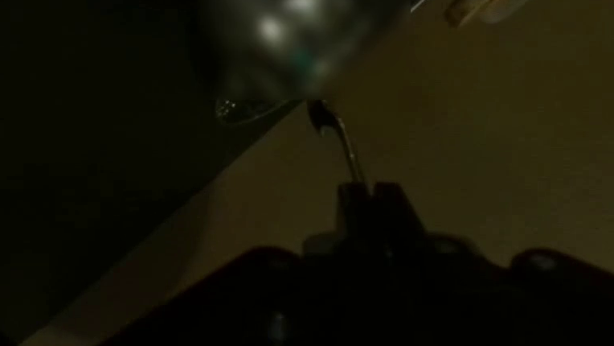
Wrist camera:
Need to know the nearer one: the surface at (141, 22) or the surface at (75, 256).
The surface at (141, 22)
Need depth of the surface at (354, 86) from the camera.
About 24.0 inches
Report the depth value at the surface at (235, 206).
About 23.8 inches
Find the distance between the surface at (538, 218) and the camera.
About 22.7 inches
